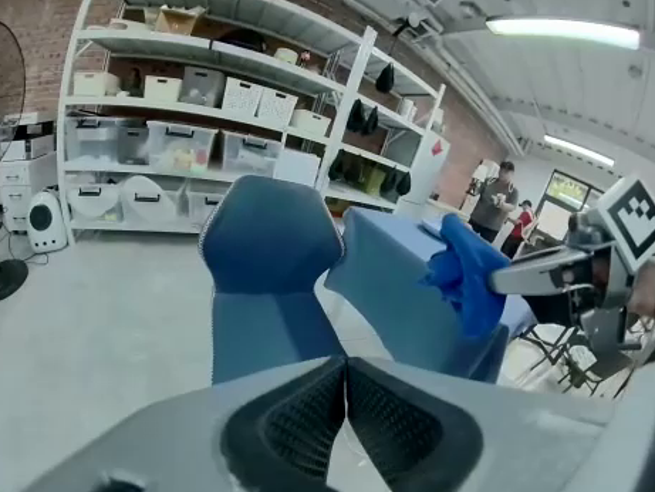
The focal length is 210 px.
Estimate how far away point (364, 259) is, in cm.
73.2
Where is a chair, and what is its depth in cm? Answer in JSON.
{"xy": [262, 276], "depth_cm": 72.7}
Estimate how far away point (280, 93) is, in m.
1.312
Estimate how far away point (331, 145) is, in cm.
172.3
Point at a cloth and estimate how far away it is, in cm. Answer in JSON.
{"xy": [469, 273], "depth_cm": 22.0}
